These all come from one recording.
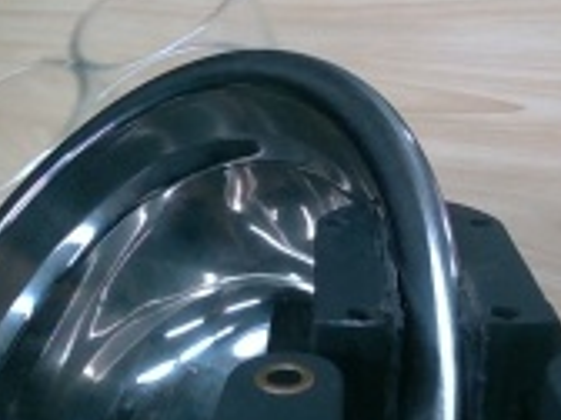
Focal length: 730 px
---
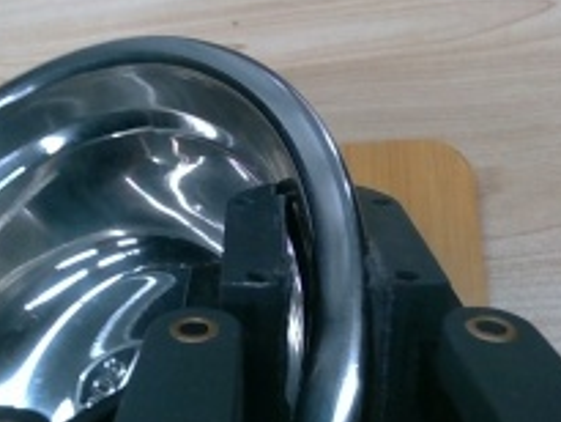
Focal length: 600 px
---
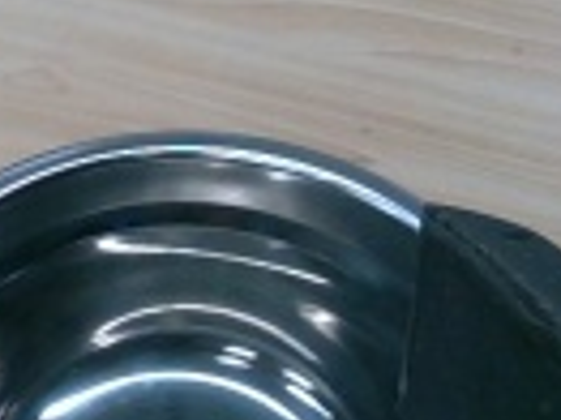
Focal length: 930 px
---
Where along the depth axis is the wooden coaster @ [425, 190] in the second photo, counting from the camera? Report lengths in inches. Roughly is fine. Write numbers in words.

Six inches

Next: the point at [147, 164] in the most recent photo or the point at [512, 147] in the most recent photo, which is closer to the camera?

The point at [147, 164] in the most recent photo

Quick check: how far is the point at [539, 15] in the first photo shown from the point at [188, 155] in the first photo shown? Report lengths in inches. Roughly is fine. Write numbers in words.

Eight inches

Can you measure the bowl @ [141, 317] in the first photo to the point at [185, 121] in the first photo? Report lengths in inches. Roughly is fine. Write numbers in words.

Two inches

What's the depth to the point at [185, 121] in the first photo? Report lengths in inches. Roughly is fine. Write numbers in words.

Seven inches

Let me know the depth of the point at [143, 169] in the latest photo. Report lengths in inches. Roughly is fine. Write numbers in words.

Eight inches

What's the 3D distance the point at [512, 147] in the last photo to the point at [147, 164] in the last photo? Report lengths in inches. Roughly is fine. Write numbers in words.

Five inches

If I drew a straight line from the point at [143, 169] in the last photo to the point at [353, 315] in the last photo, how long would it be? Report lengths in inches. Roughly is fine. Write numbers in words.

Two inches

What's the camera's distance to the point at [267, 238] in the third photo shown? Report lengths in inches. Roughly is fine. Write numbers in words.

Eight inches

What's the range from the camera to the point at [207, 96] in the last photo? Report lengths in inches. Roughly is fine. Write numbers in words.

Eleven inches

